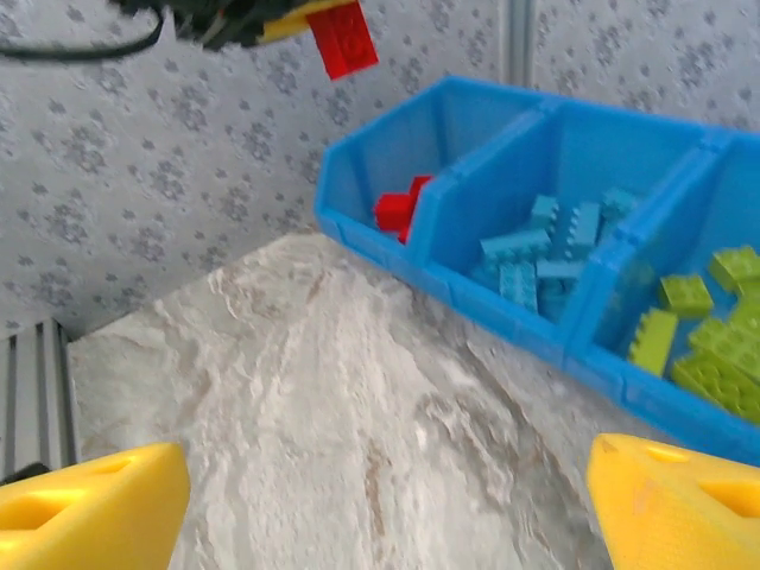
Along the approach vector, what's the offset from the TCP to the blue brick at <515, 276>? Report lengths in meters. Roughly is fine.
0.32 meters

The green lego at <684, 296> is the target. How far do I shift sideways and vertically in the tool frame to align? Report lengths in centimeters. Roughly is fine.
right: 25 centimeters and down: 10 centimeters

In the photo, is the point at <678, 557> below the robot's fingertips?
yes

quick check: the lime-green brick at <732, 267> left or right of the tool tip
right

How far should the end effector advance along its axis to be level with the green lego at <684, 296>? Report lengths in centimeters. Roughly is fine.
27 centimeters

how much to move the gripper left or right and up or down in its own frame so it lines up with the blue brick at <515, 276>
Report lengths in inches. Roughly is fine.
right: 5 inches and down: 4 inches

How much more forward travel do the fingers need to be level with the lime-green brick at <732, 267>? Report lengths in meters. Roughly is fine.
0.29 meters

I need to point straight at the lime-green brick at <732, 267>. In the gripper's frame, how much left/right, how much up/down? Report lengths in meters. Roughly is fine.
right: 0.30 meters and down: 0.08 meters

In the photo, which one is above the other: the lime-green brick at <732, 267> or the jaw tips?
the lime-green brick at <732, 267>

